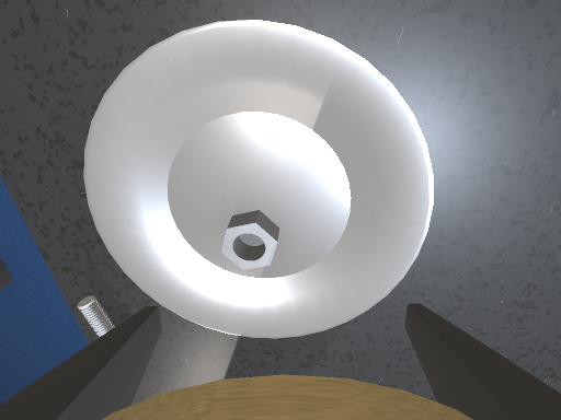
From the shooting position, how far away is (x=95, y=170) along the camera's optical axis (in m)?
0.224

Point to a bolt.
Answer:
[95, 315]

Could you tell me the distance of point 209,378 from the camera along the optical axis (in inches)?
13.92

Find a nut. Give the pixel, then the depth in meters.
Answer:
(248, 252), 0.256 meters

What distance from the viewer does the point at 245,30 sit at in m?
0.177

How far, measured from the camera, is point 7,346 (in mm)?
1562

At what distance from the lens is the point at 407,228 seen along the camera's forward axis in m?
0.229

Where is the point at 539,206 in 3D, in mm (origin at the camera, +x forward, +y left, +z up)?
(234, -189, 3)

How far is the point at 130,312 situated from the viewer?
31.5 cm

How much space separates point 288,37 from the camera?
0.177 metres

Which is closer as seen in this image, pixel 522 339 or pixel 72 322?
pixel 522 339

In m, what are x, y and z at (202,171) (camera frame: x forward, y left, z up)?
(0.237, 0.058, 0.029)

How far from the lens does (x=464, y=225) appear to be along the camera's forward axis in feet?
0.807

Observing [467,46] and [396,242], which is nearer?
[467,46]

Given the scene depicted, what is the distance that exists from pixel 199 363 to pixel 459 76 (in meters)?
0.347

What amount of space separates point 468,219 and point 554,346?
16.9cm

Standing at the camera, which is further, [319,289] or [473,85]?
[319,289]

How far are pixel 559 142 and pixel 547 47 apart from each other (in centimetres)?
6.3

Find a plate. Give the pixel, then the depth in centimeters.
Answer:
(270, 154), 22.7 centimeters

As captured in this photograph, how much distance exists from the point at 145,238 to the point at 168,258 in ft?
0.082
